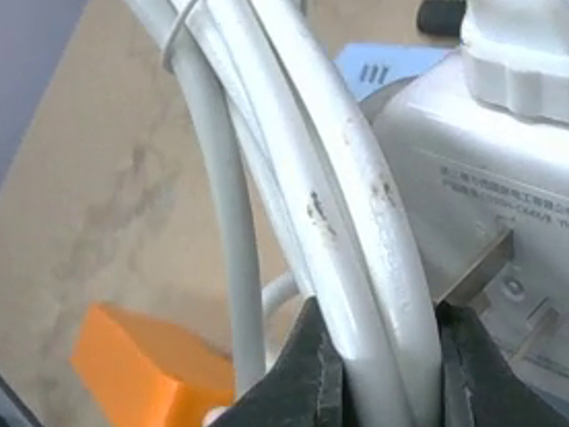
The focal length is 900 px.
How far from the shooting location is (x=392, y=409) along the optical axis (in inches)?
4.38

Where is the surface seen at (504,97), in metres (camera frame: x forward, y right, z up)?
(0.135, 0.034, 0.018)

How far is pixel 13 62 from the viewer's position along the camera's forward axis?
2.351ft

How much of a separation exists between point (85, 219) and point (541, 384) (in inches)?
18.62

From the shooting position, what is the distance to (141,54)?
24.25 inches

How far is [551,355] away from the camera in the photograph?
152 millimetres

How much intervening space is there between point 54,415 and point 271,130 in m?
0.453

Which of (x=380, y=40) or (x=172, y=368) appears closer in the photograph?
(x=172, y=368)

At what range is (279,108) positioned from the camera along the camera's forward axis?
0.428 feet

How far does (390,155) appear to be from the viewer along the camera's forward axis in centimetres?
15.0

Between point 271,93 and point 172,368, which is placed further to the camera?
point 172,368

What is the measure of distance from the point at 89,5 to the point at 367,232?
634mm

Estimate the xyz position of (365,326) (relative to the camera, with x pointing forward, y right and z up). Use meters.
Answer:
(0.114, 0.011, -0.014)

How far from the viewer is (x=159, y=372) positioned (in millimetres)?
342

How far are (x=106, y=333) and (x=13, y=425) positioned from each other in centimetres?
18.5

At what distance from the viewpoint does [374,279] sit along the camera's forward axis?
118mm

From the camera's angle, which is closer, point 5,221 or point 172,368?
point 172,368

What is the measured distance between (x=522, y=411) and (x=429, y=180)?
60 mm

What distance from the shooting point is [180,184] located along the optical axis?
52.5 centimetres

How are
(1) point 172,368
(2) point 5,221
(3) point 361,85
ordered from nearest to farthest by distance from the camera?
(1) point 172,368
(3) point 361,85
(2) point 5,221

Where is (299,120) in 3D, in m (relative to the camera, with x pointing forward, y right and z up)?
(0.130, 0.003, 0.013)

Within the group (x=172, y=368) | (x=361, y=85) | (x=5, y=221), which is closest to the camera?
(x=172, y=368)

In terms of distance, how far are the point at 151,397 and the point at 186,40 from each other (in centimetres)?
20.9
